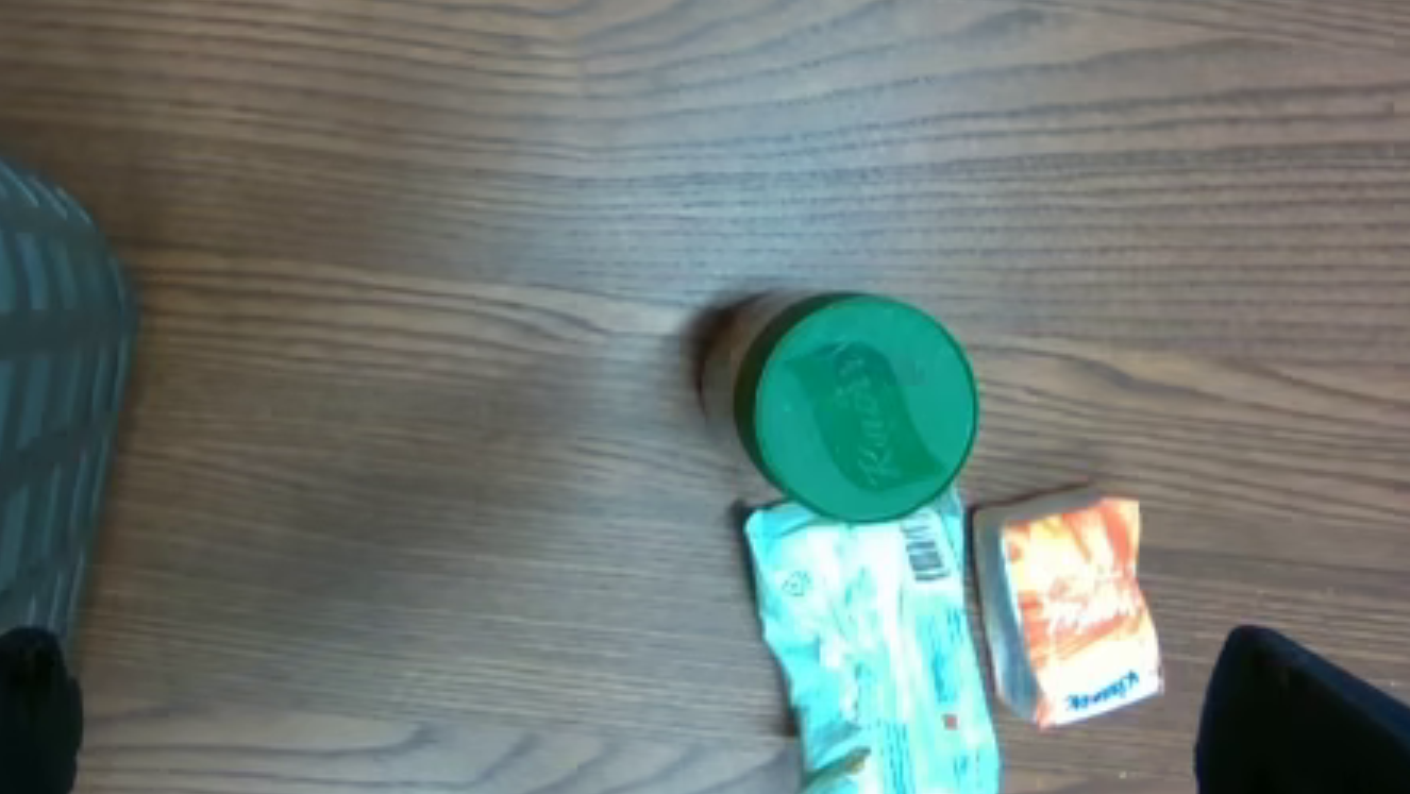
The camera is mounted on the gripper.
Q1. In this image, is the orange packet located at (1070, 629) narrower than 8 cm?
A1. yes

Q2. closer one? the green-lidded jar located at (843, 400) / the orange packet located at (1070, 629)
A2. The green-lidded jar is closer to the camera.

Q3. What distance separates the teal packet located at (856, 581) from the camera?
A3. 0.357 m, roughly.

